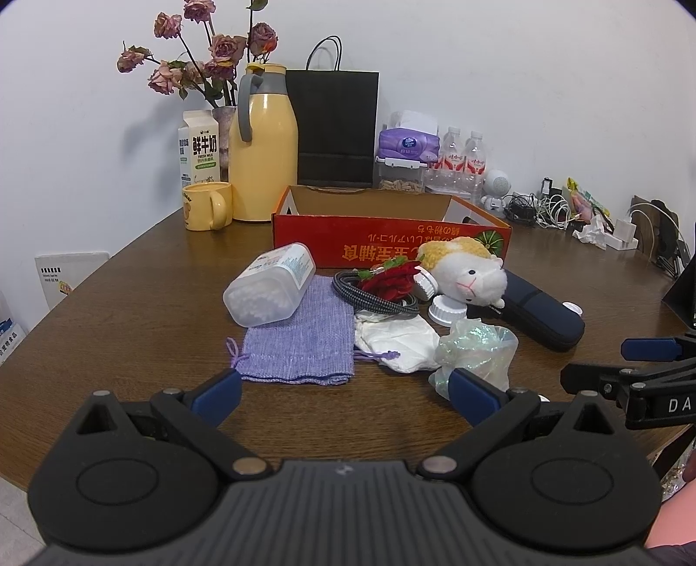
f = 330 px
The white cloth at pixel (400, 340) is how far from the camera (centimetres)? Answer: About 26.6 cm.
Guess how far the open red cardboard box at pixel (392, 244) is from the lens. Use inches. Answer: About 15.8 in.
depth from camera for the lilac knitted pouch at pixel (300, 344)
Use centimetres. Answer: About 25.7 cm.
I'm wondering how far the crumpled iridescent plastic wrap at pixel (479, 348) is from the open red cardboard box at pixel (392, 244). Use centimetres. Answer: About 23.2 cm.
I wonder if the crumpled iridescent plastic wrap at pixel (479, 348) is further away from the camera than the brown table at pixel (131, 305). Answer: No.
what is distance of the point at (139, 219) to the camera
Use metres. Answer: About 0.809 m.
